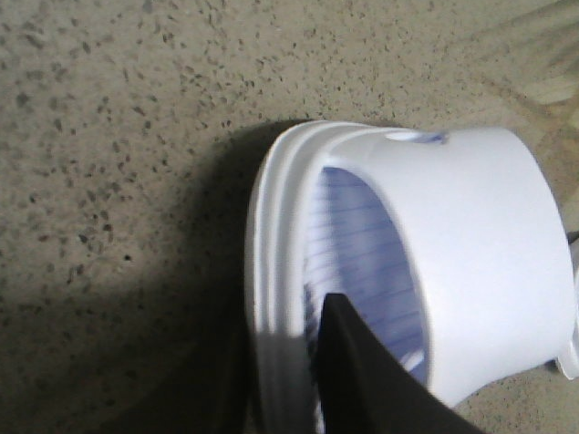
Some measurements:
1. Range to the surface at (77, 17)? Tell me briefly.
Looks like 0.111 metres.
2. For this image, determine the depth of the surface at (346, 102). Answer in a sentence.
I'd estimate 0.186 metres.
3. Is the surface at (510, 132) nearer to the camera than the surface at (172, 148), or the other way round? Tell me briefly.
Closer: the surface at (172, 148)
4. What's the straight distance from the surface at (130, 167) over to the surface at (346, 102)? Tell me briefly.
Close to 0.101 metres.
5. Is the surface at (32, 90) nearer to the camera than the surface at (516, 234), or the other way round? Tell me briefly.
Going with the surface at (32, 90).
6. Estimate the true distance between the surface at (32, 90) and the surface at (77, 17). Tell me briefly.
Somewhere around 0.023 metres.
